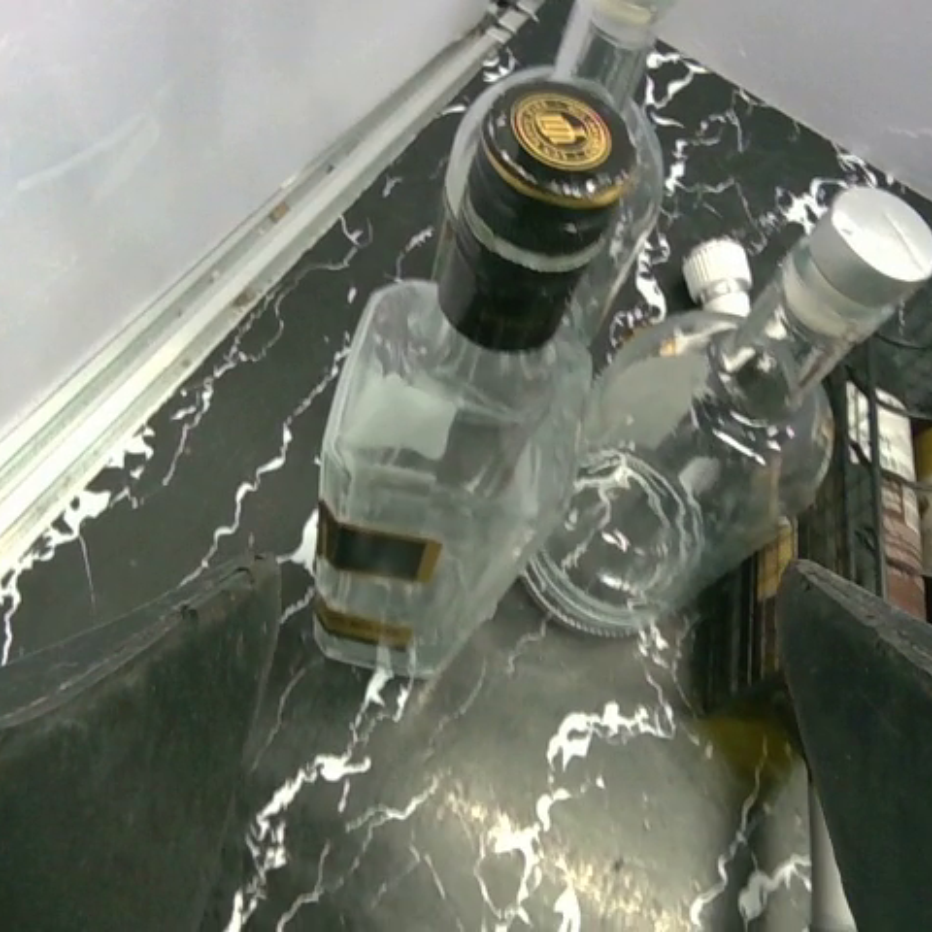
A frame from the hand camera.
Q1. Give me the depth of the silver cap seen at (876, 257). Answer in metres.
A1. 0.221 m

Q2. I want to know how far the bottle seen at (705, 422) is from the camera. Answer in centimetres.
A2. 29.1 cm

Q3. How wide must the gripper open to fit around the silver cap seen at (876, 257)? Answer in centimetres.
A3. 3.2 cm

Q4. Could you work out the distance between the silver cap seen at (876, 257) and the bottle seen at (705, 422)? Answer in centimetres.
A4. 8.7 cm

